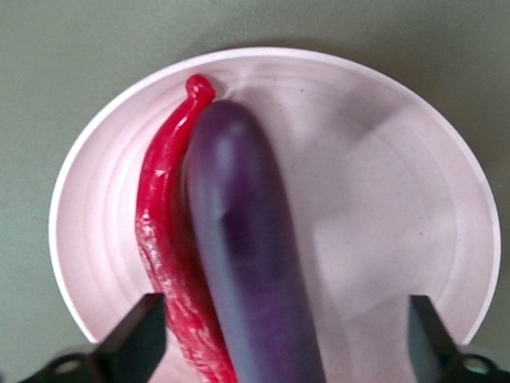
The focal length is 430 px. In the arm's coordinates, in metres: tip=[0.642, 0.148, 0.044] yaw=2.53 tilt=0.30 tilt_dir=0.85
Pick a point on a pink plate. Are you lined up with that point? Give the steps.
Pink plate: at (401, 193)
Where the gripper would land: (290, 293)
Gap right in the image: about 0.048 m
Gap up in the image: about 0.025 m
Image right, in the arm's axes = (cos(yaw), sin(yaw)) = (cos(2.53), sin(2.53)) = (-0.819, 0.574)
Image up, in the arm's axes = (-sin(yaw), cos(yaw)) = (-0.574, -0.819)
Move = gap right * image right + gap up * image up = 0.048 * (-0.819, 0.574) + 0.025 * (-0.574, -0.819) = (-0.054, 0.007) m
New position = tip + move = (0.642, 0.148) + (-0.054, 0.007) = (0.588, 0.155) m
Distance to move = sqrt((-0.054)^2 + 0.007^2) = 0.054 m
Lined up (within 0.02 m)? 0.054 >= 0.02, so no
